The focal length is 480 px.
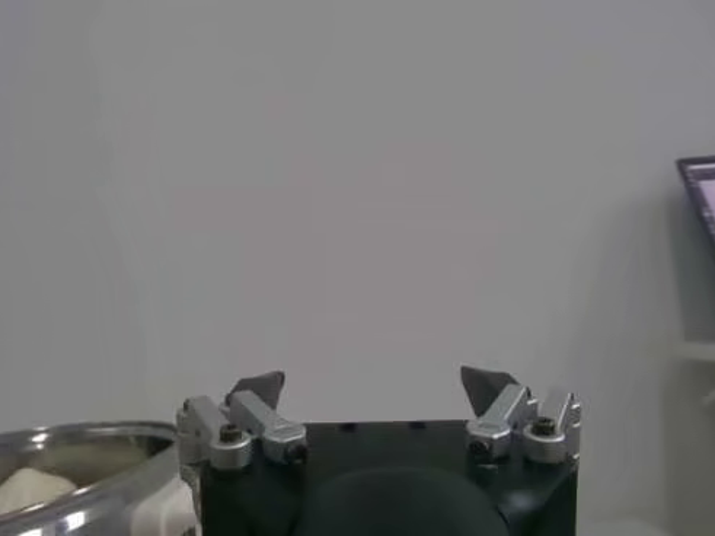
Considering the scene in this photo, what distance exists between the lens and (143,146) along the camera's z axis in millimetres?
630

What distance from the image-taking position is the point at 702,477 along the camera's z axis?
0.588m

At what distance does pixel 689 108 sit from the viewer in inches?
24.90

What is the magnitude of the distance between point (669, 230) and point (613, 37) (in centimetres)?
27.0

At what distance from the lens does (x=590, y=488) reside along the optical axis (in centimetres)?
58.9

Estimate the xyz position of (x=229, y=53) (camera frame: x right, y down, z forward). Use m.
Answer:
(-0.172, -0.288, 0.647)

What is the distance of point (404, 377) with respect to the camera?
614mm

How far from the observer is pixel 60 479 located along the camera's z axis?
40.2 cm

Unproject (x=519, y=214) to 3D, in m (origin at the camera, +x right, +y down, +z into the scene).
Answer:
(0.211, -0.069, 0.624)

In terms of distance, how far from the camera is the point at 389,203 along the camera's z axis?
2.074 feet

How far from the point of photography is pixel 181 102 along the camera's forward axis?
2.093ft

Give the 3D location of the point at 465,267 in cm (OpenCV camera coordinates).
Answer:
(13.9, -0.1, 61.9)

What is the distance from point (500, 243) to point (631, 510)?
370 millimetres

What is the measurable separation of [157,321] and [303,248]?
207mm

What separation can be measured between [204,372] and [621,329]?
536 millimetres

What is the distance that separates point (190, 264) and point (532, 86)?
0.507m

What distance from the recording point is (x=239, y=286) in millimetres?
620

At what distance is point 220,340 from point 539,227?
0.437 metres
